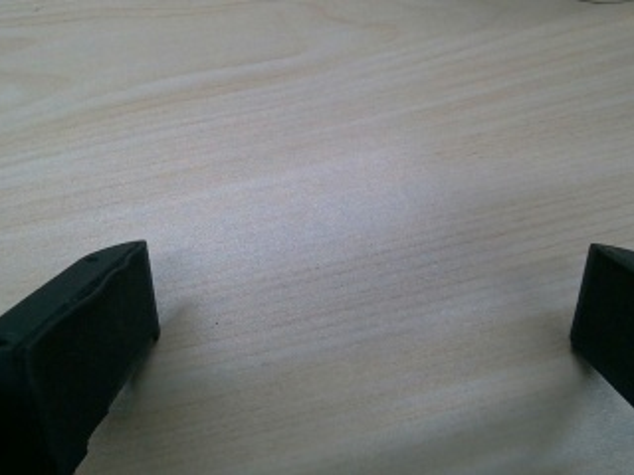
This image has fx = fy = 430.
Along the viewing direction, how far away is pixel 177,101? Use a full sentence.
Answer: The camera is separated from pixel 177,101 by 12.9 cm.
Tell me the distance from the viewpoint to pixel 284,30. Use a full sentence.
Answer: The estimated depth of pixel 284,30 from the camera is 14.2 cm.
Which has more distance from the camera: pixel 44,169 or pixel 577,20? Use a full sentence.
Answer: For pixel 577,20 versus pixel 44,169, the deeper object is pixel 577,20.
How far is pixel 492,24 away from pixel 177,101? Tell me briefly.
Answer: Straight-line distance, pixel 492,24 to pixel 177,101: 10.5 cm.
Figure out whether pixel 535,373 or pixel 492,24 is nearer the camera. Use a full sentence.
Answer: Of pixel 492,24 and pixel 535,373, the camera is closer to pixel 535,373.
